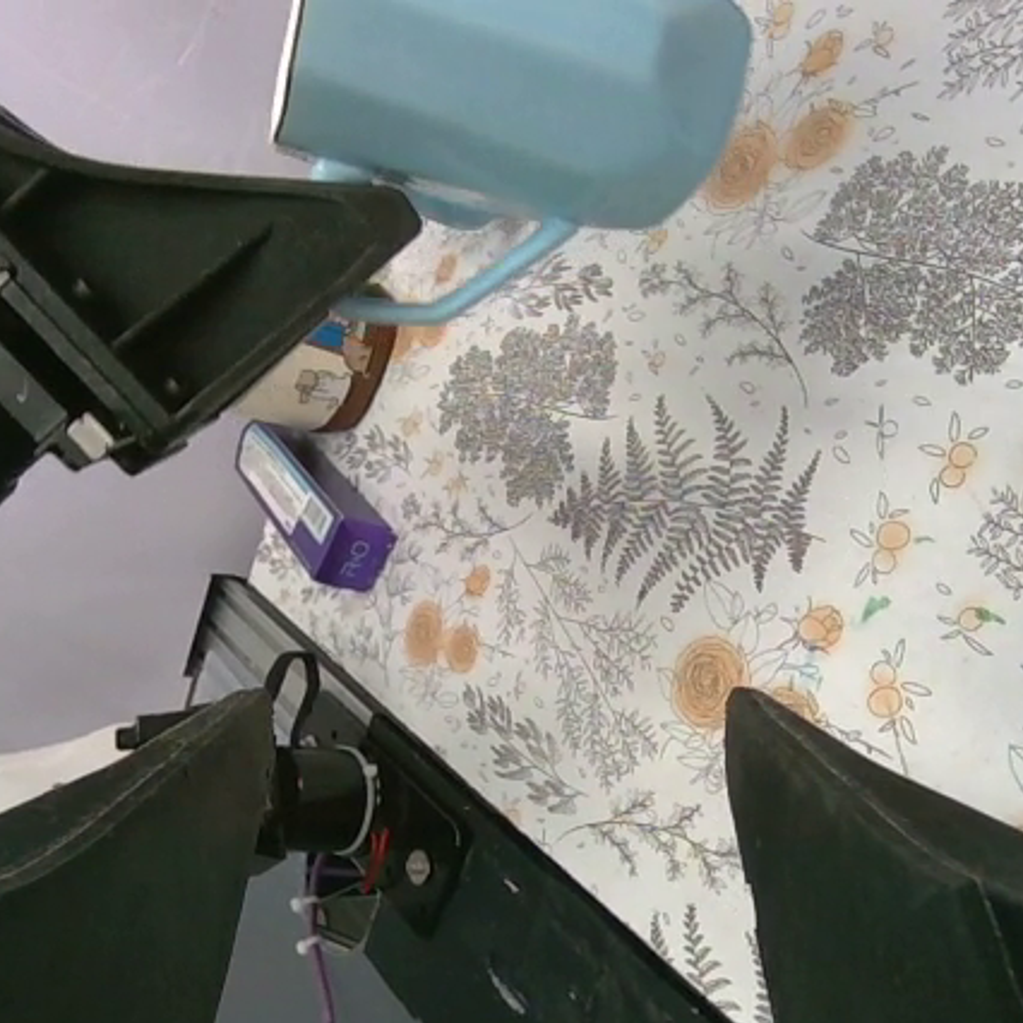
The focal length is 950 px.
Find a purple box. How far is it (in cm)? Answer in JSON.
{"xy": [330, 527], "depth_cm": 59.2}
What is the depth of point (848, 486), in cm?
36.4
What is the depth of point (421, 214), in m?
0.258
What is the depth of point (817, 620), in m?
0.366
